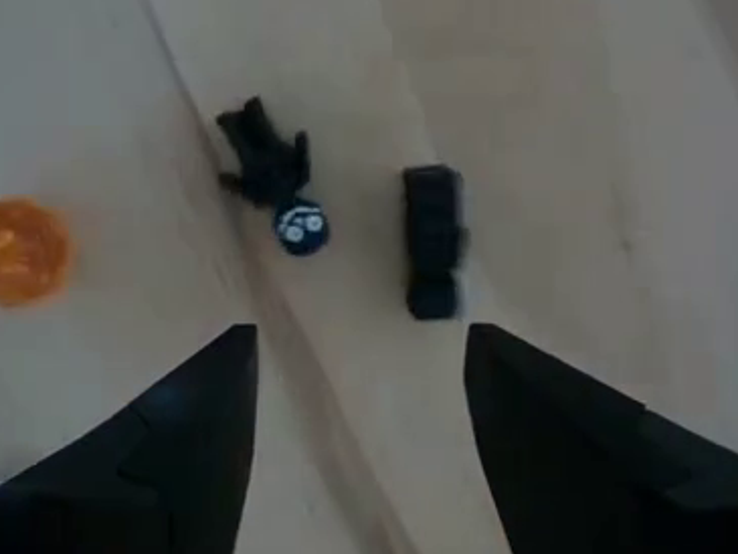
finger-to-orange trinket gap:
0.080 meters.
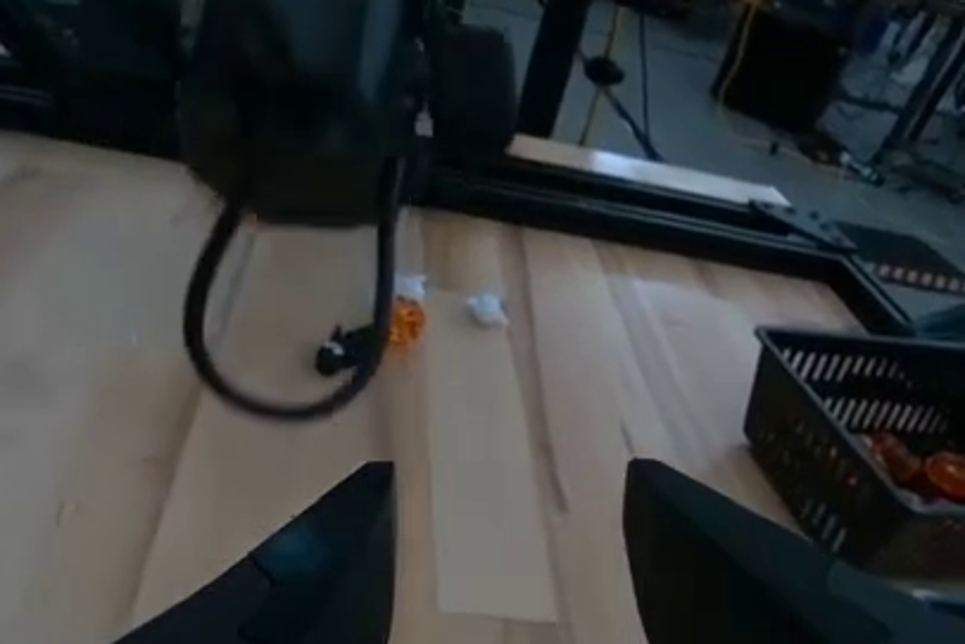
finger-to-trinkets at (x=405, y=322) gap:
0.263 meters.
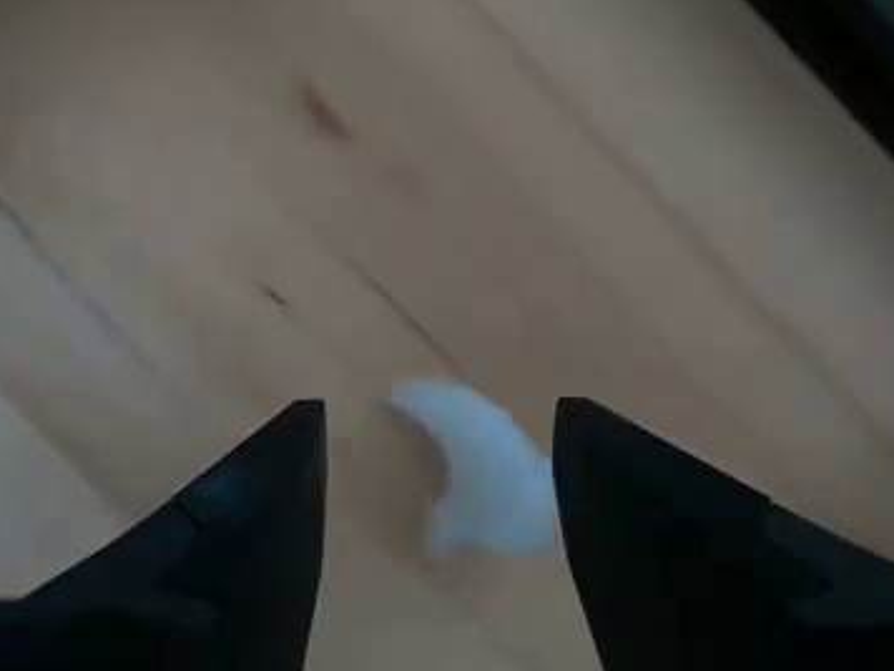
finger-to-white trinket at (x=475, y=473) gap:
0.027 meters.
